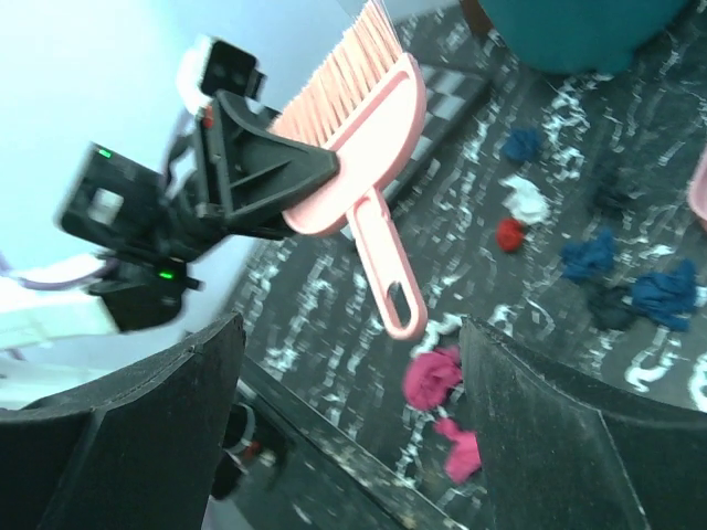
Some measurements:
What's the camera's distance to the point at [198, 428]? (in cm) roughly 10.8 cm
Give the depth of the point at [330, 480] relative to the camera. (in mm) roughly 488 mm
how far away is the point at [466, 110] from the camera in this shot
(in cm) roughly 58.8 cm
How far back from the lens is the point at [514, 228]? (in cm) roughly 45.6 cm
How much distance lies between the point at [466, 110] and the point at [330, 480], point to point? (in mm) roughly 500 mm
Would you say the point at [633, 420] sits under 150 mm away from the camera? yes
